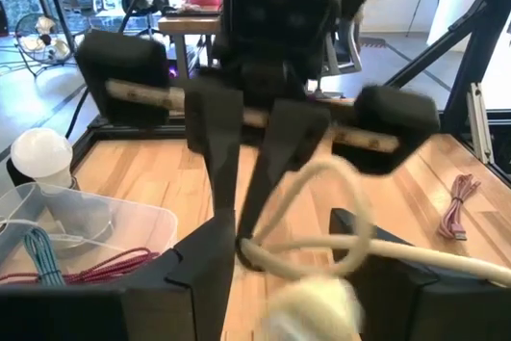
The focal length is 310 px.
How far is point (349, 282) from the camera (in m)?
0.09
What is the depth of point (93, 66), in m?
0.16
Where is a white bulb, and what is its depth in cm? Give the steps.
Position in the image: (40, 148)
Endpoints: (40, 182), (42, 128)
Size in the image = sqrt((42 - 40)^2 + (182 - 128)^2) = 54 px
Actual size: about 6.0 cm
Distance from the camera = focal length * actual size / size in the image = 310 * 6.0 / 54 = 34.4 cm
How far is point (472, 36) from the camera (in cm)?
53.5
